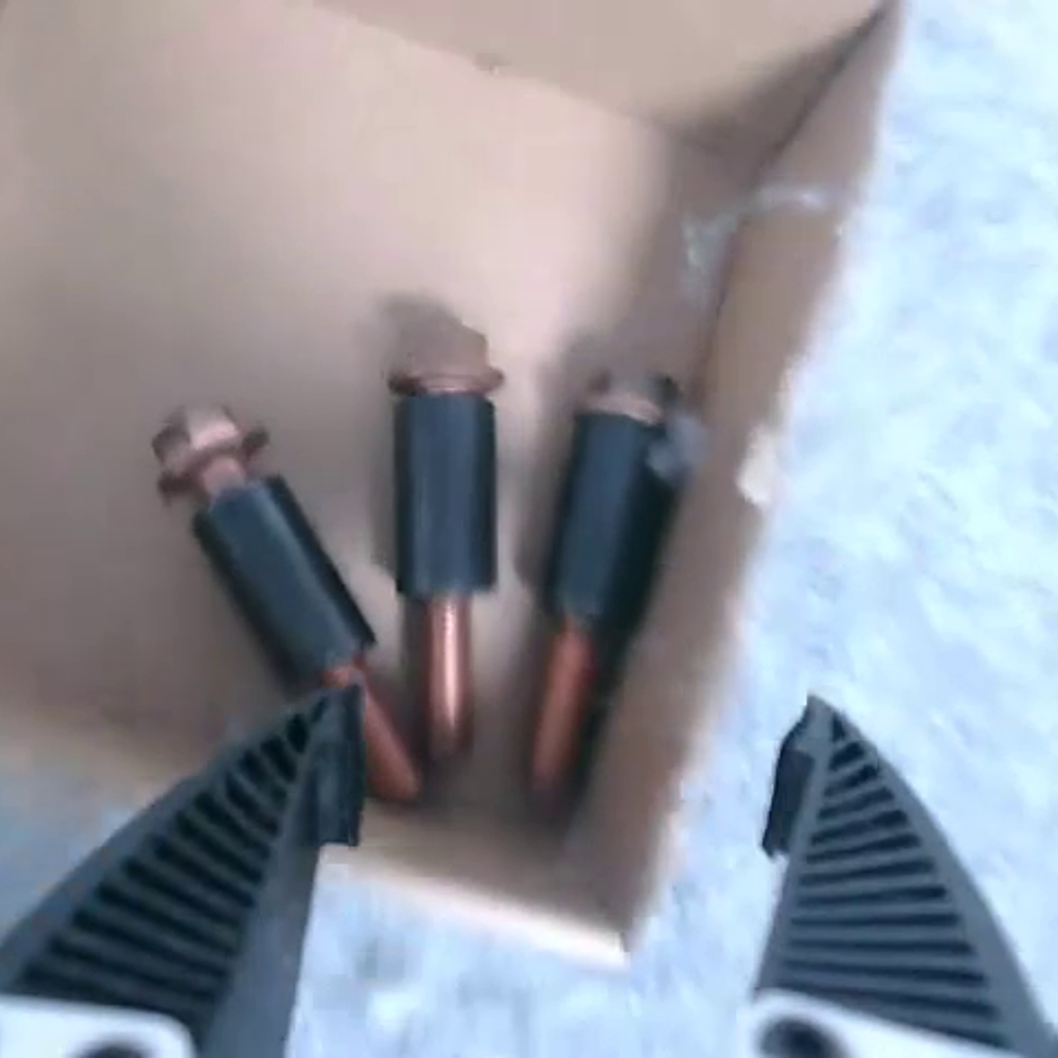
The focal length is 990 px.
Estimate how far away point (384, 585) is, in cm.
18.1
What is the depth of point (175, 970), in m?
0.08
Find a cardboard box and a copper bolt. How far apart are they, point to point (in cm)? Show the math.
Cardboard box: at (18, 225), depth ≈ 18.4 cm
Copper bolt: at (574, 655), depth ≈ 17.1 cm
Offset across the image ≈ 12.7 cm
Depth offset = 18.4 - 17.1 = 1.3 cm
Total distance = √(offset across the image² + depth offset²) = √(12.7² + 1.3²) = 12.8 cm
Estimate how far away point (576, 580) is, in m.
0.17
